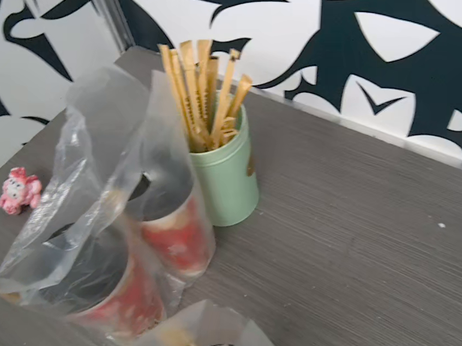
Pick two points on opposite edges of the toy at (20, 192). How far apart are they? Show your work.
Real size ~ 6.4 cm
Edges: (9, 213), (30, 176)
Size in the image = sqrt((30 - 9)**2 + (213 - 176)**2) = 43 px
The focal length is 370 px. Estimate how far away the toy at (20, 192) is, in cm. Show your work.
Distance from the camera = focal length * real size / size in the image = 370 * 6.4 / 43 = 55.1 cm
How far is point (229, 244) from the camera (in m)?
0.540
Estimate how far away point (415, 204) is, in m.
0.549
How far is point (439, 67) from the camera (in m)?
0.518
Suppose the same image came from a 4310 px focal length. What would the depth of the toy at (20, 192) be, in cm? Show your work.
Distance from the camera = focal length * real size / size in the image = 4310 * 6.4 / 43 = 641.5 cm
